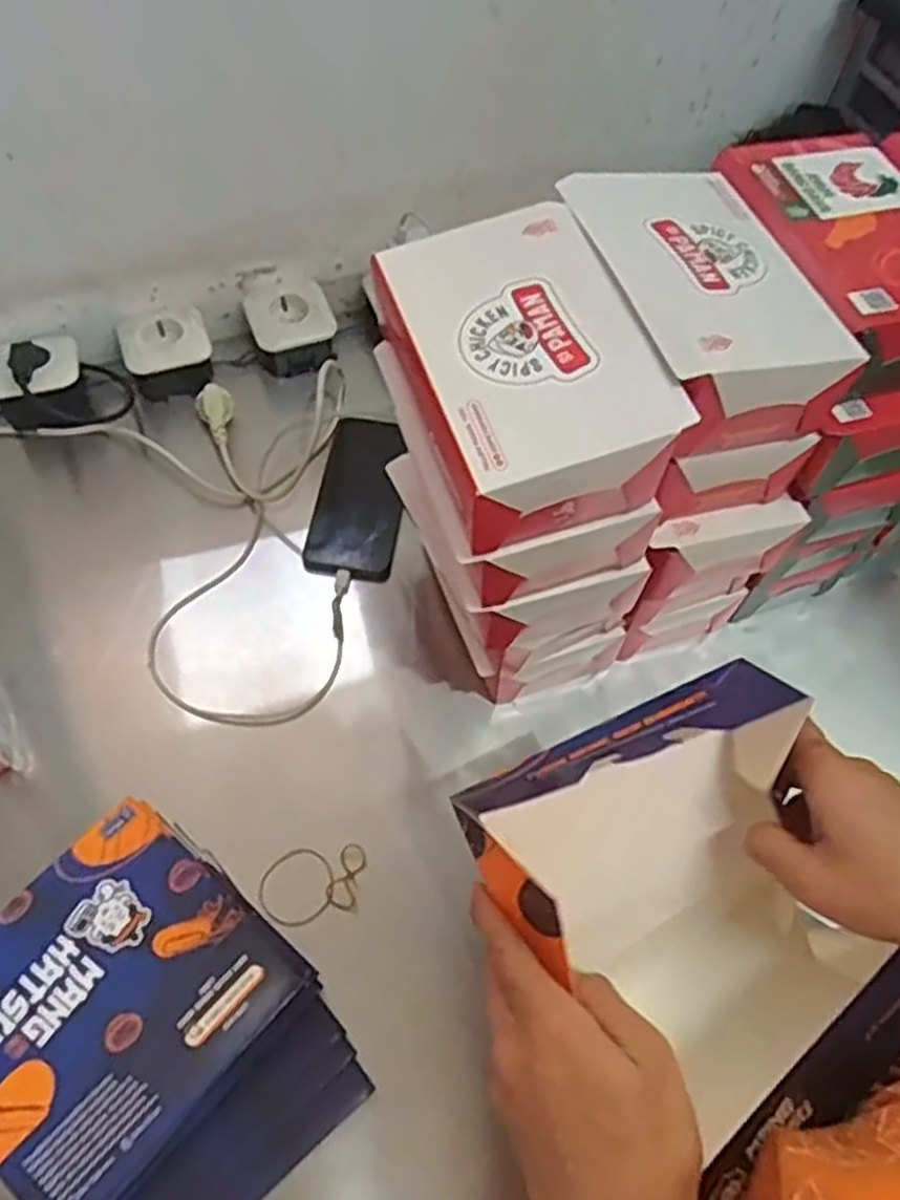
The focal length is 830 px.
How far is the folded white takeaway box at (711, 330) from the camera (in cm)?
49.7
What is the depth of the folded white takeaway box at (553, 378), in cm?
46.5
